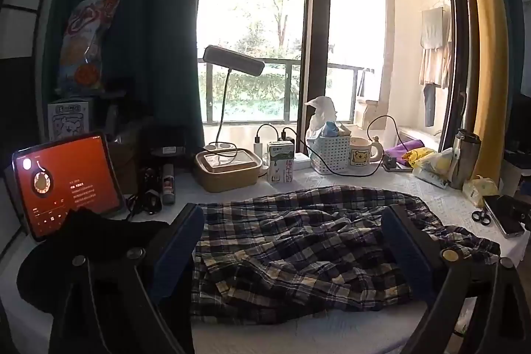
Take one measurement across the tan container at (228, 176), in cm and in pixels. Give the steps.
Actual span ~ 16.3 cm
Edges: (194, 173), (260, 167)
Span in pixels = sqrt((260 - 194)**2 + (173 - 167)**2) = 66 px
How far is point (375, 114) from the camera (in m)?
2.308
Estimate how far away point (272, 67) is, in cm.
200.6
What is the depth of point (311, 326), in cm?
20.5
